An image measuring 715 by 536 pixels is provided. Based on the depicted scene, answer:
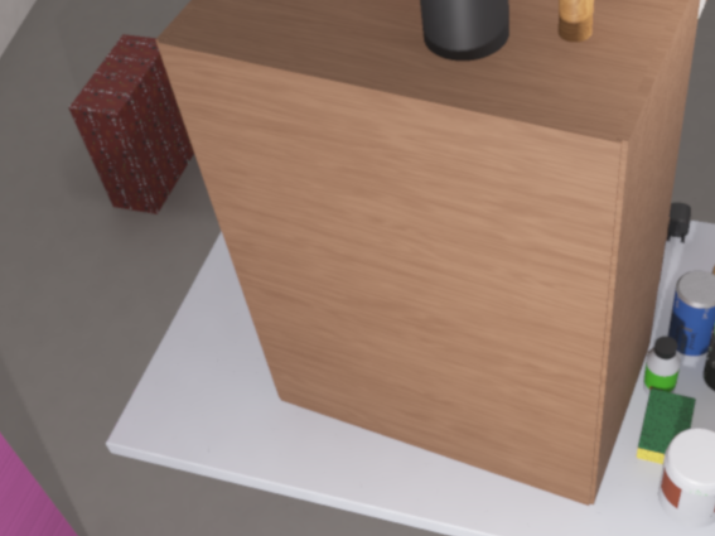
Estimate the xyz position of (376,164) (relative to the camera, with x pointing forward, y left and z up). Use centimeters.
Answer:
(100.6, -1.9, 10.2)

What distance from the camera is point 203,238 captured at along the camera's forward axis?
2.76 m

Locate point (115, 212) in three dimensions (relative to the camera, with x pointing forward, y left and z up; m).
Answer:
(2.867, 0.670, 0.154)

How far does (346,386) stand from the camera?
4.539 feet

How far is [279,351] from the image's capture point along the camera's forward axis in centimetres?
139.2

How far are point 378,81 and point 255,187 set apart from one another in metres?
0.25

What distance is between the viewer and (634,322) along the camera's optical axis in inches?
48.36

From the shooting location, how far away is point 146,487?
229.2 centimetres

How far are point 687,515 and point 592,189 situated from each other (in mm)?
569

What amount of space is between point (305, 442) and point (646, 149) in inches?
27.89

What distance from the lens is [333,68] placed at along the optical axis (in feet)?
3.13

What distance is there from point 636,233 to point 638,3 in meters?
0.23

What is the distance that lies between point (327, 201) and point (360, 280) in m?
0.13

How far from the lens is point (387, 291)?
1.17 metres

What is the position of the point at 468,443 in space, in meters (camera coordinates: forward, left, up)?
(1.352, -0.146, -0.231)

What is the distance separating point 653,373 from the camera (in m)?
1.38

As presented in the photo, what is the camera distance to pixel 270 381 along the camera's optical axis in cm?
153.0

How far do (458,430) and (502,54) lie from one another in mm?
572
